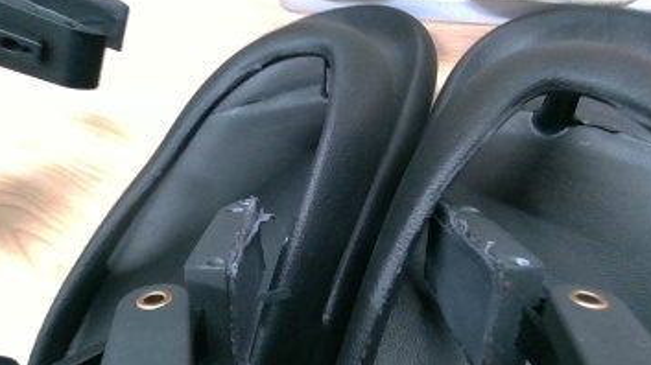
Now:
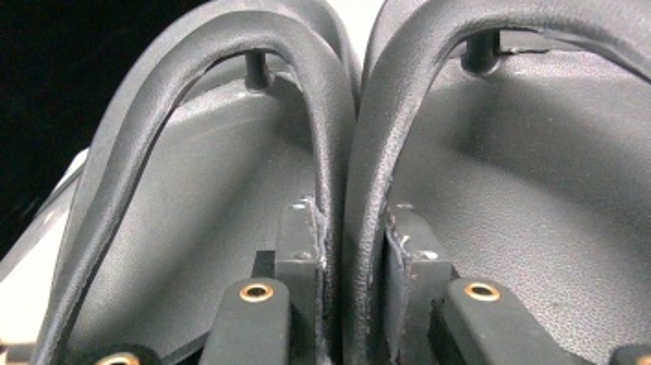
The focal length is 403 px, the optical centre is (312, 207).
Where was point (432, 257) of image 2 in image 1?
moved
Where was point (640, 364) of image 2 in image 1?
out of view
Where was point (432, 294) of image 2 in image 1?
moved
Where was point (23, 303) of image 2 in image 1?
out of view
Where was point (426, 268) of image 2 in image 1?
moved
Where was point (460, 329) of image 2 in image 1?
on the gripper
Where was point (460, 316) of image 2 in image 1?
on the gripper
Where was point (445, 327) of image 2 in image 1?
on the gripper
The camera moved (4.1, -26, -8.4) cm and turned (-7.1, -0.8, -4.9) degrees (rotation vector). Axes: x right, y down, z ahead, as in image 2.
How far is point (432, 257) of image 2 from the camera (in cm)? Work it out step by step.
In image 1: it moved, so can't triangulate
Depth ~ 7.6 cm
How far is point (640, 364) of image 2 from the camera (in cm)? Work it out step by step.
In image 1: out of view, so can't triangulate
Depth ~ 5.6 cm
